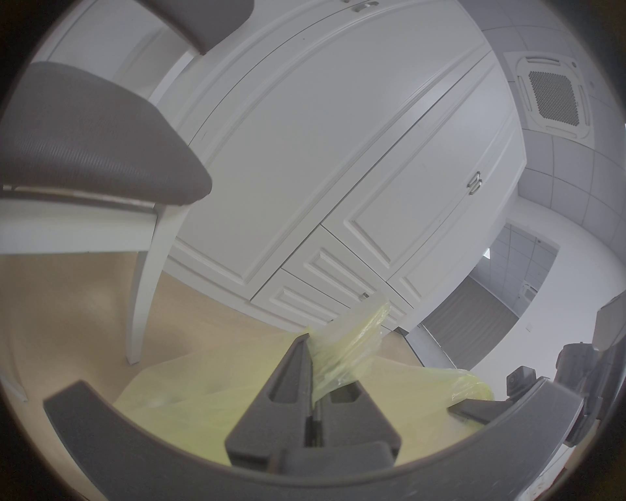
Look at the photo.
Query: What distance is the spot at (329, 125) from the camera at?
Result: 35.8 cm
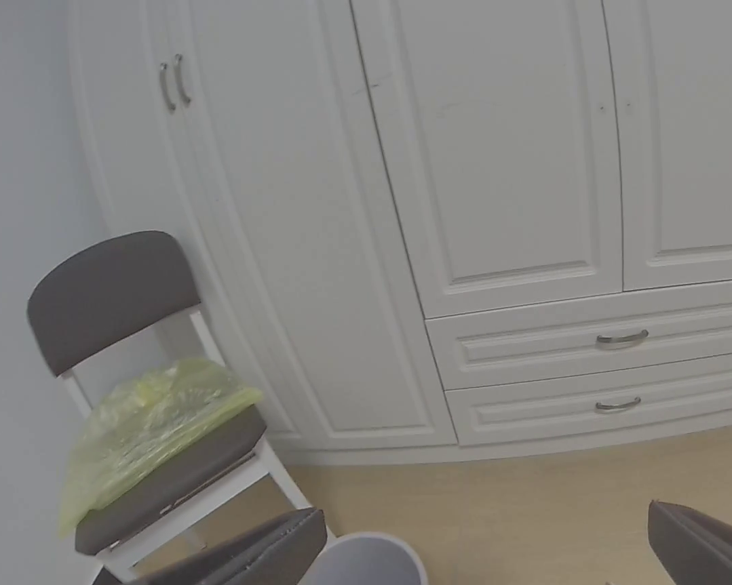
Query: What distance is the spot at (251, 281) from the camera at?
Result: 80.9 cm
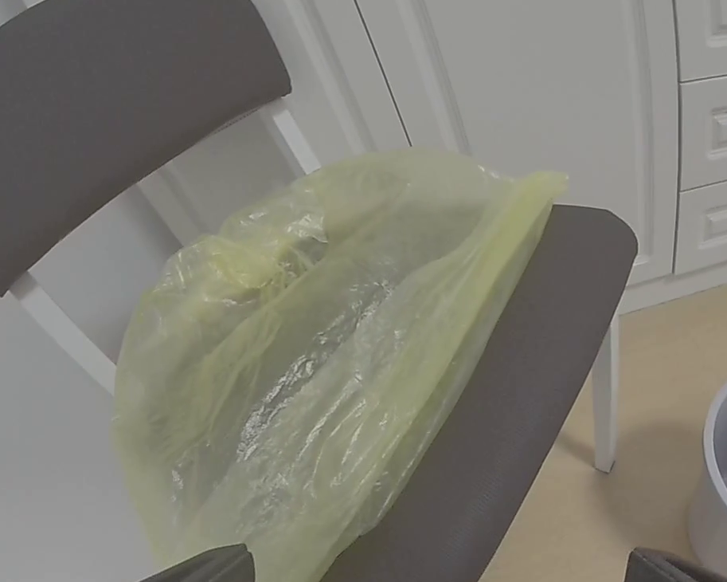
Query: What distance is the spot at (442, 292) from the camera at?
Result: 24.8 cm
